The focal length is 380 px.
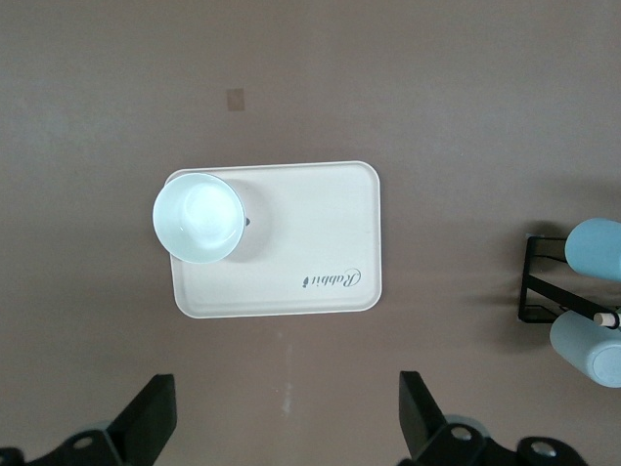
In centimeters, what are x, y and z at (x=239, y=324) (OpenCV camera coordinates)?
(-10.9, 14.1, 57.9)

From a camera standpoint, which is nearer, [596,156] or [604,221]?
[604,221]

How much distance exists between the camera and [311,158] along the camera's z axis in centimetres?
54.3

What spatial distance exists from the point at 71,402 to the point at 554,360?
767 millimetres

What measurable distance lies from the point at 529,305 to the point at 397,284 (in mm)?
205

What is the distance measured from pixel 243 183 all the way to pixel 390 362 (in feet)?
1.167

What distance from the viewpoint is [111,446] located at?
0.102 m

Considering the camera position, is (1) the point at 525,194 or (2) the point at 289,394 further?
(2) the point at 289,394

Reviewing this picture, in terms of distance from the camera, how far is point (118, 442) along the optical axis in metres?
0.111

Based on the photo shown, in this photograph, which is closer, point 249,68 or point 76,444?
point 76,444

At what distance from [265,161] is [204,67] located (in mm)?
152

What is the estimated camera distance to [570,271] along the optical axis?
56.4cm

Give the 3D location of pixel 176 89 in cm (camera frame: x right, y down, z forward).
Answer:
(-18.7, -20.1, 53.0)

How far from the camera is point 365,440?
0.607 meters

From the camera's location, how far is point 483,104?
0.531 m

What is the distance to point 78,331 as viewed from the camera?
1.908ft

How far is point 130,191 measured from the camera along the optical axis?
21.68 inches

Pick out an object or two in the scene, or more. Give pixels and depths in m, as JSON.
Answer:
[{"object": "bowl", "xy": [198, 217], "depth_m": 0.539}, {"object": "tray", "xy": [311, 243], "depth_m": 0.559}]
